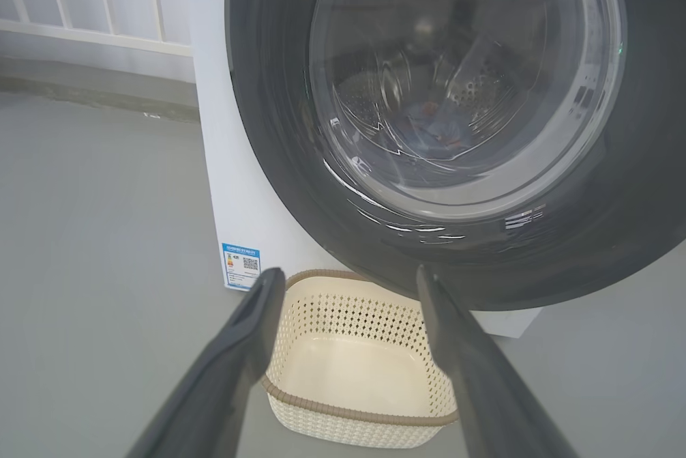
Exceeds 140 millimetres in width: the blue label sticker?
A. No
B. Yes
A
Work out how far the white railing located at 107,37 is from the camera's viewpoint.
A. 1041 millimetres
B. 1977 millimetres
A
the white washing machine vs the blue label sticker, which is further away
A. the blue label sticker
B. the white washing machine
A
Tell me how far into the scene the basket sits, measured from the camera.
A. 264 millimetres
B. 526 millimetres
B
